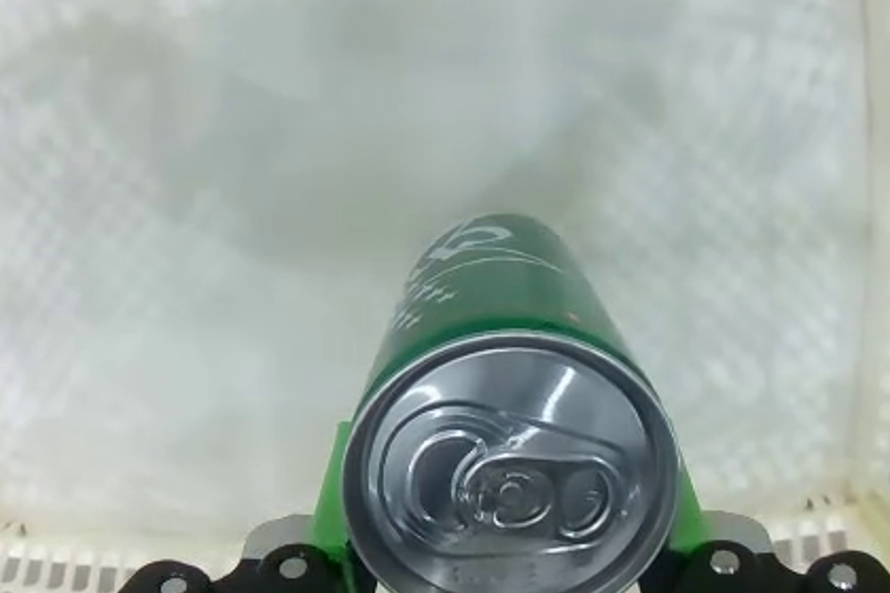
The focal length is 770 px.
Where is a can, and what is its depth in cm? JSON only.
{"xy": [513, 488], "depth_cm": 10.6}
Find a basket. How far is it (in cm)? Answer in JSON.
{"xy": [166, 24], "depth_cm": 23.2}
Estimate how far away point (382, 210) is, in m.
0.244
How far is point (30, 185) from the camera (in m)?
0.245
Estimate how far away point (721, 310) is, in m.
0.248
